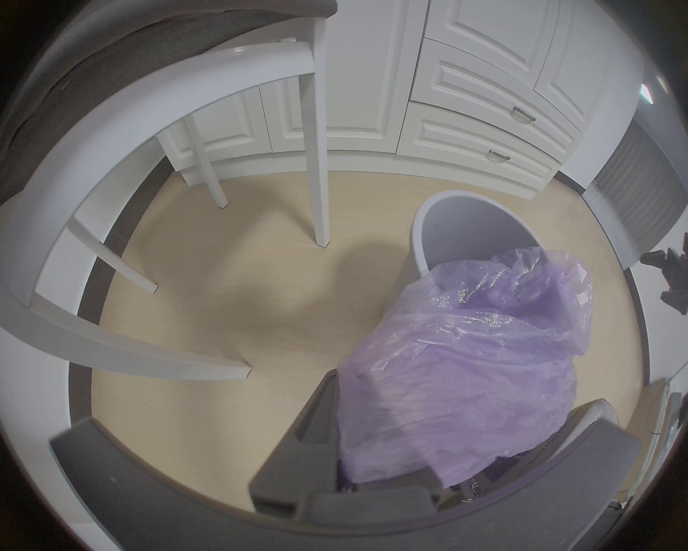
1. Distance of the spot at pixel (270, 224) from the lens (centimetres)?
Maybe 47.9cm.
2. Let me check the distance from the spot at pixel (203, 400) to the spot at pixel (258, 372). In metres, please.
The distance is about 0.141m.
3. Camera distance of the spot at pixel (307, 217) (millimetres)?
Roughly 496mm from the viewpoint.
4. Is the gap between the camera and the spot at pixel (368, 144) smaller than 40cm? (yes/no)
no
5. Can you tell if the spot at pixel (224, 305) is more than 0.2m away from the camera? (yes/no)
yes
